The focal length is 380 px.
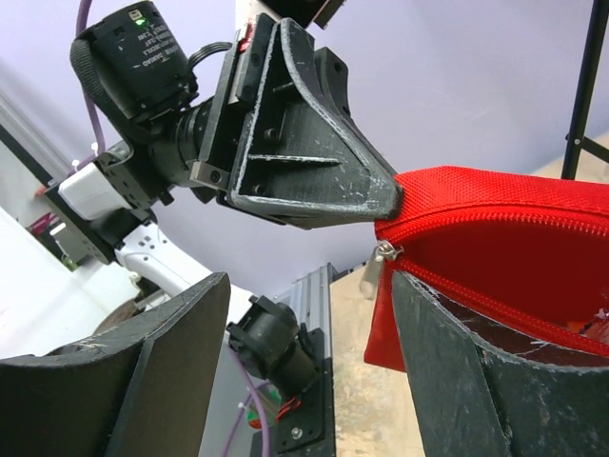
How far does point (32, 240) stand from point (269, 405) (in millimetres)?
2551

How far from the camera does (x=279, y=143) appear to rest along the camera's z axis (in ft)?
0.629

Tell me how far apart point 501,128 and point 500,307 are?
2.026 ft

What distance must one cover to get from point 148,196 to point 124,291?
267.1 cm

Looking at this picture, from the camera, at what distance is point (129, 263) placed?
1.597 ft

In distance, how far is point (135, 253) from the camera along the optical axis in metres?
0.483

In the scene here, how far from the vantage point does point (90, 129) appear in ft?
2.220

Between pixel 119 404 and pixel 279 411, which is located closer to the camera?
pixel 119 404

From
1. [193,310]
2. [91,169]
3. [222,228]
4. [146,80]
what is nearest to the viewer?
[193,310]

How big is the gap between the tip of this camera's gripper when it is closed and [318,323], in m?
0.522

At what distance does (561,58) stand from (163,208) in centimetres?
76.4

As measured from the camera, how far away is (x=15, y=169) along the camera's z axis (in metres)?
2.445

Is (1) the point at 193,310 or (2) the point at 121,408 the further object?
(1) the point at 193,310

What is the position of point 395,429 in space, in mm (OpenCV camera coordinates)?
(92, 216, 410)

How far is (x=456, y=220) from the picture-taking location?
0.423 feet

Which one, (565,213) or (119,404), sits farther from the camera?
(565,213)

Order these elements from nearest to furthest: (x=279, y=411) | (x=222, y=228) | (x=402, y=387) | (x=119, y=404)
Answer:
(x=119, y=404), (x=402, y=387), (x=279, y=411), (x=222, y=228)

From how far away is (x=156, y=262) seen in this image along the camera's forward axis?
1.599 ft

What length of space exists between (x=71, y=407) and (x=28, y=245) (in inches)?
114.15

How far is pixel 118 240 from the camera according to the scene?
48.5 cm

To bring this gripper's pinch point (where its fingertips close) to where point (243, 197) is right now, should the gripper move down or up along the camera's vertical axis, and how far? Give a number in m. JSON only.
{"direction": "up", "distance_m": 0.035}

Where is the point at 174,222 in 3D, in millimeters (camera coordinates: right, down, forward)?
(-283, -25, 770)

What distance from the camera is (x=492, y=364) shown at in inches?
2.59

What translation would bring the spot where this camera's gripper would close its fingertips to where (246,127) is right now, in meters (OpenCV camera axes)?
(-0.031, -0.072, 0.039)

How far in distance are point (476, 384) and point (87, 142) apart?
787mm

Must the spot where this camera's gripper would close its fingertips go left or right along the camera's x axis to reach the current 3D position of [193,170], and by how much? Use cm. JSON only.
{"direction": "left", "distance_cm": 5.6}

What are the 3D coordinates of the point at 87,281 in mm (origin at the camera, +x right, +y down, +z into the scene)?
(-1524, 318, 2513)
